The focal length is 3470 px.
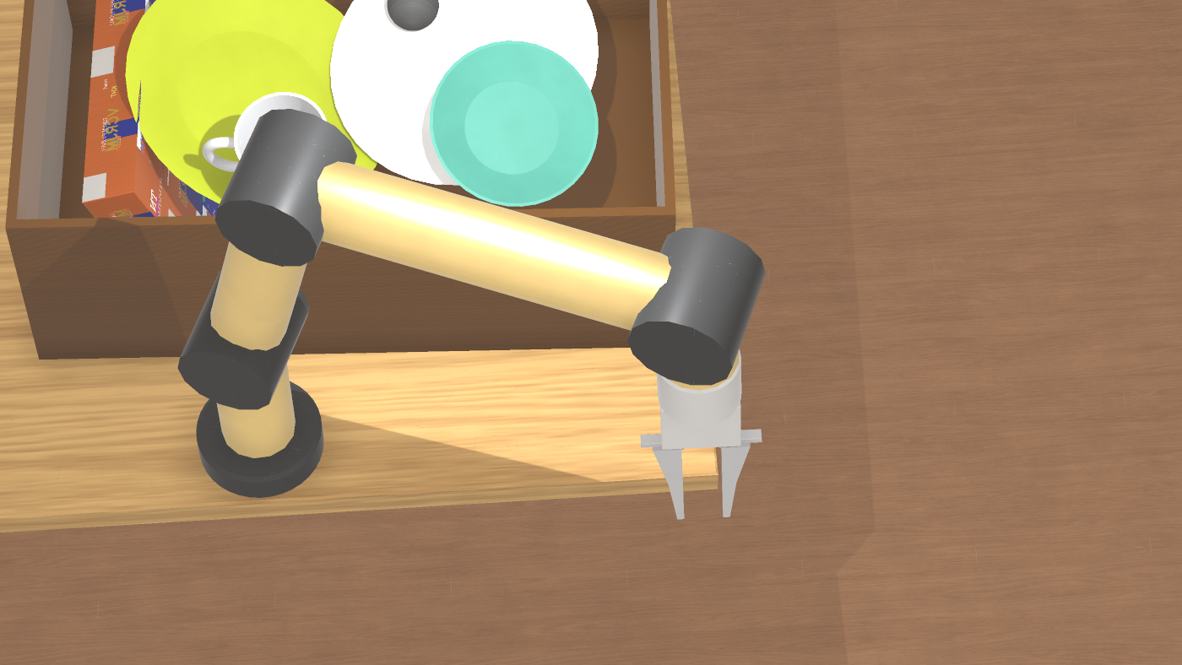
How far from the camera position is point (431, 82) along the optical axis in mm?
3288

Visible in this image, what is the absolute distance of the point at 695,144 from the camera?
4.565 m

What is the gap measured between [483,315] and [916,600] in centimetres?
113.1

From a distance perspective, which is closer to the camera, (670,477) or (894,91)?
(670,477)

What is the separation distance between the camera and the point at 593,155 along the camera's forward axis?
11.184 ft

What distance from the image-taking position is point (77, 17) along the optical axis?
11.410ft

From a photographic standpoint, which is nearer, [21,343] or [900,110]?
[21,343]

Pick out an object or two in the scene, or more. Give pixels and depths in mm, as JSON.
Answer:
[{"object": "plate", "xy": [513, 123], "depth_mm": 3220}]

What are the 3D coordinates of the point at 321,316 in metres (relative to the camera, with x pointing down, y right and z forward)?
(-0.015, -0.252, 3.235)

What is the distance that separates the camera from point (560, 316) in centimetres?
324.3

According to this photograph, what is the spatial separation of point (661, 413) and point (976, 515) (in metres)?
1.403

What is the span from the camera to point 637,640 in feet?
13.675

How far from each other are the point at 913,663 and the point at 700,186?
0.741 metres

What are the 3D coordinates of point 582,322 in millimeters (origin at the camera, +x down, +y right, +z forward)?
(-9, -8, 3253)

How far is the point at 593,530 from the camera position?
4251 mm

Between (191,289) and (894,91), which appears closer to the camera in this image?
(191,289)

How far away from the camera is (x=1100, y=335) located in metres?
4.402

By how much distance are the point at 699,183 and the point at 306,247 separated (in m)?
1.753
